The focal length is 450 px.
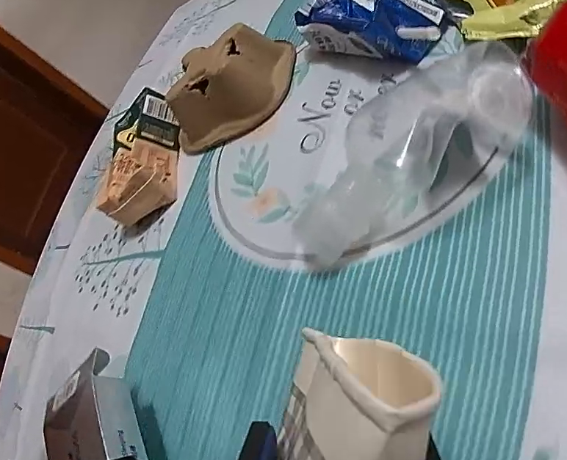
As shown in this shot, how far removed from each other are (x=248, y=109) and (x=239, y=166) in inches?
1.67

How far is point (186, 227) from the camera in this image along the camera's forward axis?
29.0cm

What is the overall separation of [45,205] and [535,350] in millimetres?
2288

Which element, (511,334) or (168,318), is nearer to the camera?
(511,334)

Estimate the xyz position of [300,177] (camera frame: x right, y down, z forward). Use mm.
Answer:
(9, -29, 248)

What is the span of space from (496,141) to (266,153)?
0.457ft

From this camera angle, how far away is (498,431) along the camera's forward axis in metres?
0.13

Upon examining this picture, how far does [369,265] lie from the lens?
19.5 cm

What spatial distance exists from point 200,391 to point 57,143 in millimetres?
2240

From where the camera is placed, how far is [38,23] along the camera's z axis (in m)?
1.85

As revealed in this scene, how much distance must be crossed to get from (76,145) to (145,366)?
7.304 feet

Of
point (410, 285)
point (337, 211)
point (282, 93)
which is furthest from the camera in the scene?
point (282, 93)

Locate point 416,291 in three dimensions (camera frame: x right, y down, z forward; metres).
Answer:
(0.053, 0.024, 0.175)

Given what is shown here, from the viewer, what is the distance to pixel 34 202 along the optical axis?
6.490ft

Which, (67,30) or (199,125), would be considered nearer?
(199,125)

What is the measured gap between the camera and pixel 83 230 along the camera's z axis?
391mm

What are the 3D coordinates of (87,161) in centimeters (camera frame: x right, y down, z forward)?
(-22.1, -8.5, 47.4)

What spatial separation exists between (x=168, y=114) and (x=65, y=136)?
2089 mm

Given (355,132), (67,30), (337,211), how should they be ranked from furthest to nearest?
(67,30) > (355,132) > (337,211)

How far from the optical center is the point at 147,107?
334 mm

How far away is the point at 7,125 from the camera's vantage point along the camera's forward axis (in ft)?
6.12

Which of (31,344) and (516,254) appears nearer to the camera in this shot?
(516,254)

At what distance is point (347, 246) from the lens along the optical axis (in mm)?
206
